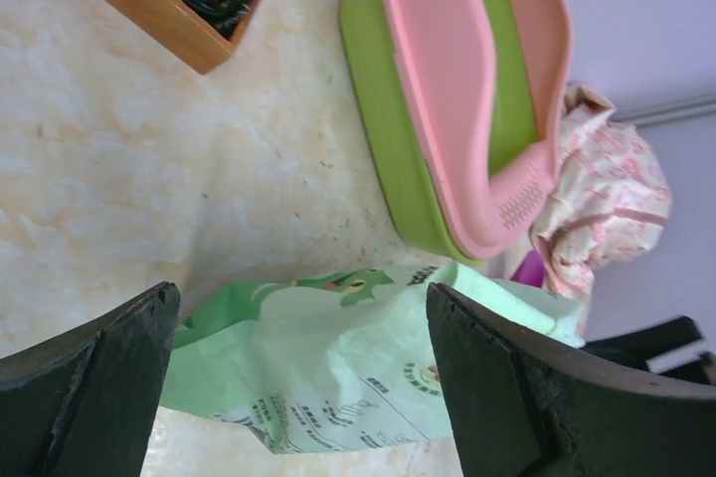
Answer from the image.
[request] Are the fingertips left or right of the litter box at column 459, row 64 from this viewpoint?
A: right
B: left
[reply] B: left
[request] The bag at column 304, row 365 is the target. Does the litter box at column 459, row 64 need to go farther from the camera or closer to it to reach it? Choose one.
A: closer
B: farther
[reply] A: closer
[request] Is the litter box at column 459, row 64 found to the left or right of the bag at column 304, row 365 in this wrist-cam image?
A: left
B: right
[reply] B: right
